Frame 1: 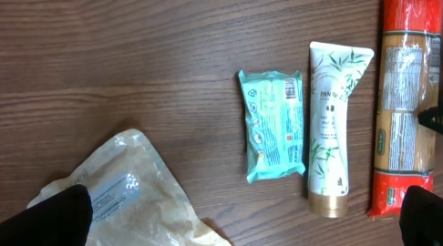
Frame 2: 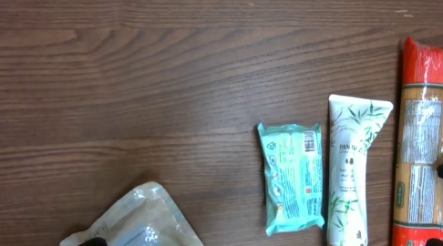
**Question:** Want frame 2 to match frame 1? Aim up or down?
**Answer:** Down

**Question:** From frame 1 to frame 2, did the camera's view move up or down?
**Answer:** Up

